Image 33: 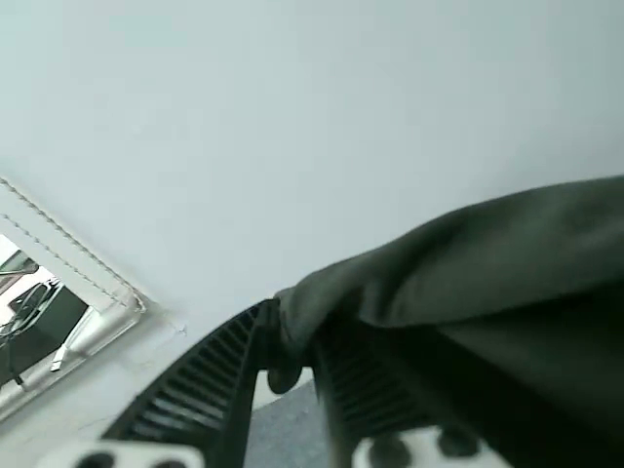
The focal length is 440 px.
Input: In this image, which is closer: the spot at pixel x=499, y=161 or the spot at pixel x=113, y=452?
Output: the spot at pixel x=113, y=452
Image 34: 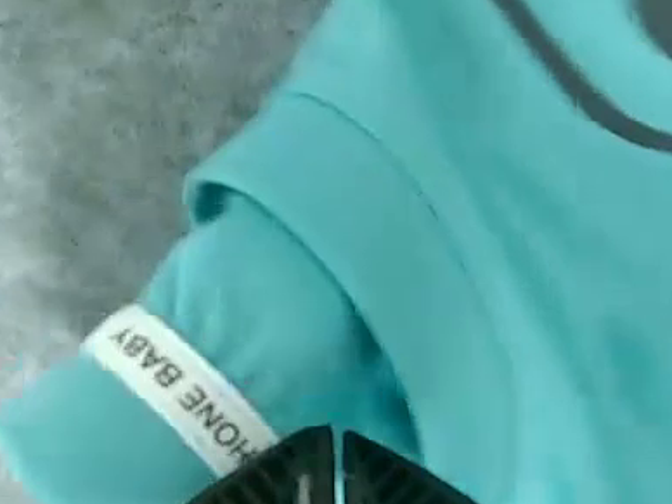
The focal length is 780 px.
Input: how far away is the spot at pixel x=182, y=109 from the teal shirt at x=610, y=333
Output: 9.2 centimeters
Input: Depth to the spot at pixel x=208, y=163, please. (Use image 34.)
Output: 14.3 centimeters
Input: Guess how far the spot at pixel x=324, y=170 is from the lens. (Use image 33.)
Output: 52.8 centimeters
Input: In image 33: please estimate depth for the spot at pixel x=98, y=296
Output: 58.3 centimeters
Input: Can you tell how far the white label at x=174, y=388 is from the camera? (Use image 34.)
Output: 13.4 centimeters
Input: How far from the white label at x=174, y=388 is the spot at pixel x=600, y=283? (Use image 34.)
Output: 8.1 centimeters
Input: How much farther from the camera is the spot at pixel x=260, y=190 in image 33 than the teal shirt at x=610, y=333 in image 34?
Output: 38.9 centimeters
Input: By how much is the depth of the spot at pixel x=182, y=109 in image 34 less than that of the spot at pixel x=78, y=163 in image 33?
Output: 36.6 centimeters
